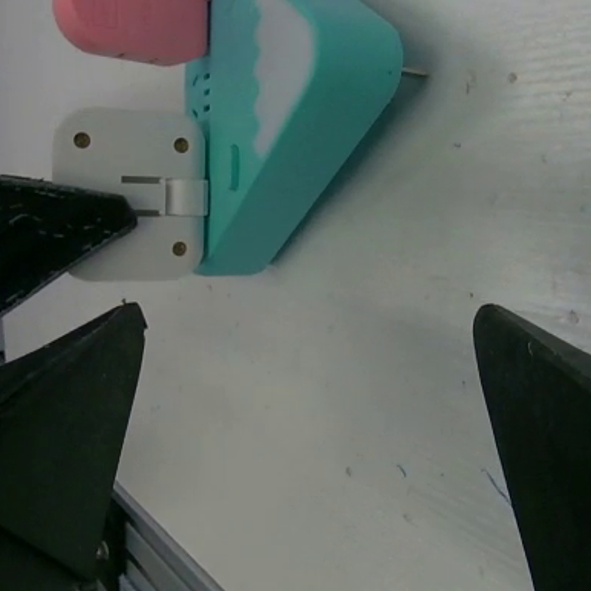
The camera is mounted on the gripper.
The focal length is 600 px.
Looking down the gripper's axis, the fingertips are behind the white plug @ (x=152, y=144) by 0.09m.
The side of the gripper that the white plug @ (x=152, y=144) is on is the left.
